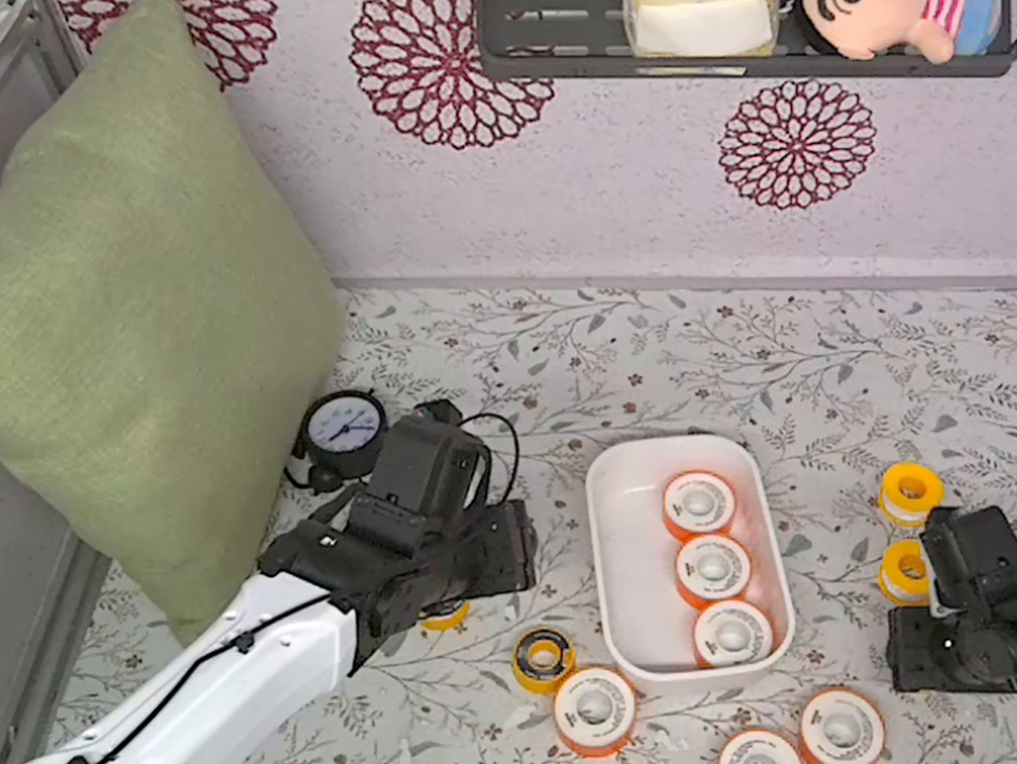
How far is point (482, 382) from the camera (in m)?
1.151
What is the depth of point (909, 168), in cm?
118.4
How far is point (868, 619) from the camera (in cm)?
97.4
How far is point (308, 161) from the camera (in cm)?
114.8
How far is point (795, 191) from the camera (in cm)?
120.8
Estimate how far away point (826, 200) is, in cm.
121.0
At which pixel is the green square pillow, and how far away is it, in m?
(143, 374), 0.817 m
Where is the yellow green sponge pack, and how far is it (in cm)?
(688, 0), 92.3 cm
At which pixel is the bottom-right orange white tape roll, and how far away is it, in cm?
(842, 730), 90.3 cm
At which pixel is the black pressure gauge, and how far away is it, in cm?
(345, 434), 107.4 cm
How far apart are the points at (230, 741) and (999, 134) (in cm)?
97.9
